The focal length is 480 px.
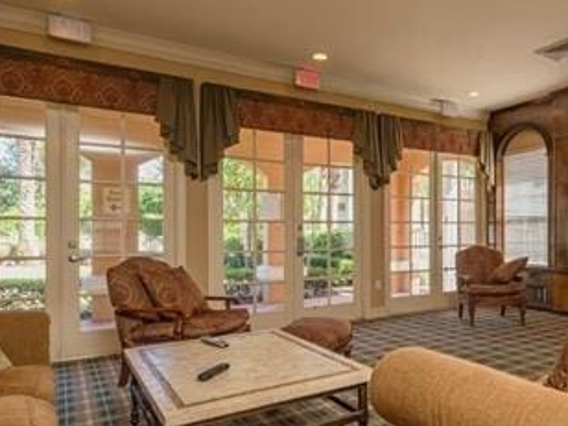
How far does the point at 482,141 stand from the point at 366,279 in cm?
254

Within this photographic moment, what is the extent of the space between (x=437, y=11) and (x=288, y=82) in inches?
73.3

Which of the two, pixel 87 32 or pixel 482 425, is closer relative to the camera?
pixel 482 425

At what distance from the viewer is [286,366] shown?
2185mm

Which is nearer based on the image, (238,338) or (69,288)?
(238,338)

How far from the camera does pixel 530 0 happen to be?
314 centimetres

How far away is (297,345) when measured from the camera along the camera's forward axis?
8.37 feet

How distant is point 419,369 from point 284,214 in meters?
3.69

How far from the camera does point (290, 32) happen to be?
404cm

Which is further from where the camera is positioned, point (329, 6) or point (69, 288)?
point (69, 288)

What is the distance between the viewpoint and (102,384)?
3565 millimetres

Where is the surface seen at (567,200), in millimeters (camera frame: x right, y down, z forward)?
(3239, -157, 4880)

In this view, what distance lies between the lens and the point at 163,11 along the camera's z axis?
3.86 m

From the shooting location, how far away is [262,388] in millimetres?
1906

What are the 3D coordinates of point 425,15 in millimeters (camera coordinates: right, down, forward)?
(1096, -1506, 3535)

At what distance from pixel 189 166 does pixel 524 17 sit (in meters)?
3.05

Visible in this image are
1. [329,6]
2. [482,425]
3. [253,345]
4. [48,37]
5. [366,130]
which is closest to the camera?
[482,425]

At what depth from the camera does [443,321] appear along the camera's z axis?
4.98 metres

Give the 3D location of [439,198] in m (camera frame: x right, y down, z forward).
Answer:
(2.03, -0.19, 5.86)

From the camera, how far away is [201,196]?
15.1 feet

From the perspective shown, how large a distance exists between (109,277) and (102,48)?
6.38 feet

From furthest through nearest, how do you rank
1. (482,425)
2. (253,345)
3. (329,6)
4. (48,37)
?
(48,37), (329,6), (253,345), (482,425)

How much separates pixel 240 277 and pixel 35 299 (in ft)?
5.21
